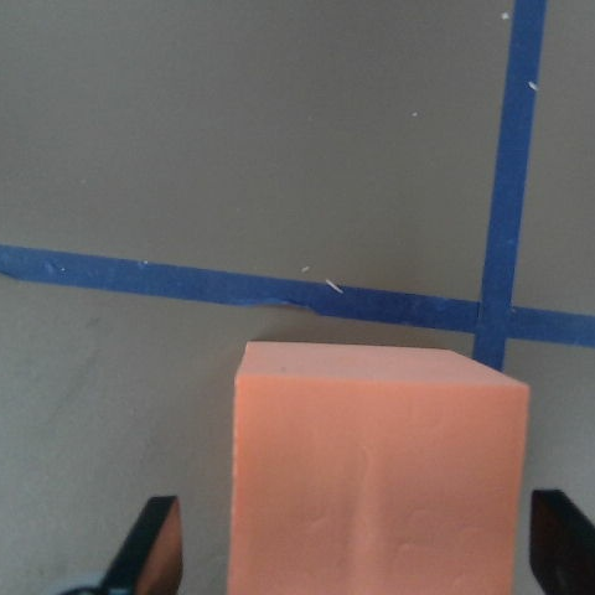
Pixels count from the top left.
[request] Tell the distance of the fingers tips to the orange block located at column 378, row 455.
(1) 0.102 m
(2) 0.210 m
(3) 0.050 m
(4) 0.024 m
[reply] 3
